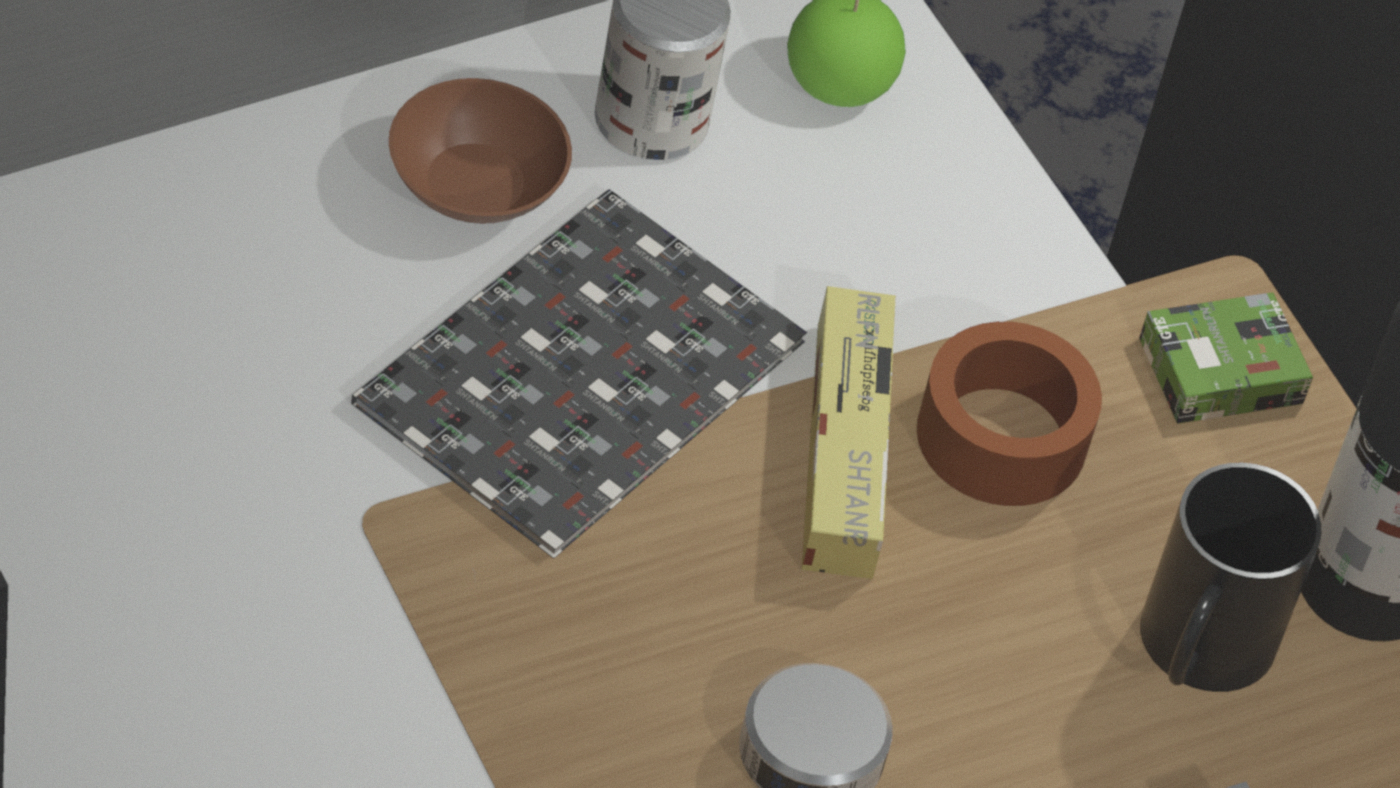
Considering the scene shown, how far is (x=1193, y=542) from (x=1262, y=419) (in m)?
0.23

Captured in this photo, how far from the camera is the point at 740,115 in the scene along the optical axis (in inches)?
117.47

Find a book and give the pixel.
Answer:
(579, 371)

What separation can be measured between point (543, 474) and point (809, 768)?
0.27 meters

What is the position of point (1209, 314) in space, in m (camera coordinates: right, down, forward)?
(0.317, -0.050, 2.890)

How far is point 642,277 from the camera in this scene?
287.2 centimetres

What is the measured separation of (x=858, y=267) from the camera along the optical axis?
9.565 ft

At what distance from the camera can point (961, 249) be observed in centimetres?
293.6

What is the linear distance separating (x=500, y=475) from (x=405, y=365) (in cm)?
9.8

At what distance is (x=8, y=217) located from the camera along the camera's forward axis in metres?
2.85

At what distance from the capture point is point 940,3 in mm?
4265

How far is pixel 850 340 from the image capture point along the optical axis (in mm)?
2823

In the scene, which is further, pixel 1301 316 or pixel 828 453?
pixel 1301 316

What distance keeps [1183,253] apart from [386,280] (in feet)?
2.83

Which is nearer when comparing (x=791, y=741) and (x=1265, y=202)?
(x=791, y=741)

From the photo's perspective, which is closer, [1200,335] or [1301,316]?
[1200,335]

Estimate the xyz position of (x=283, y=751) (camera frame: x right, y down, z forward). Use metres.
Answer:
(-0.236, 0.203, 2.630)

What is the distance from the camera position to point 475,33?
2.99 m
